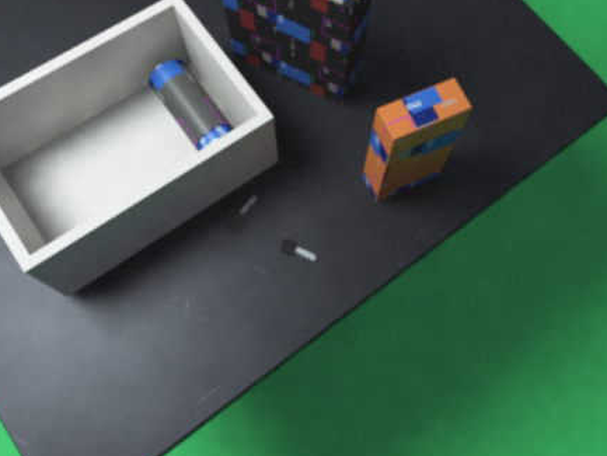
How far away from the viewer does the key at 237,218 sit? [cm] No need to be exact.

79 centimetres

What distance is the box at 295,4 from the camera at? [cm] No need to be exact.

69 centimetres

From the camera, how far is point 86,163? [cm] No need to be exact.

82 centimetres

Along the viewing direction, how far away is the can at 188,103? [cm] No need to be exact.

78 centimetres

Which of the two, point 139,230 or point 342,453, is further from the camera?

Point 342,453

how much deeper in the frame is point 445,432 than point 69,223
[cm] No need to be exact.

57 centimetres

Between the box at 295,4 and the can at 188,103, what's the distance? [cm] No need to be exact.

18 centimetres

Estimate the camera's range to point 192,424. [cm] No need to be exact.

72 centimetres

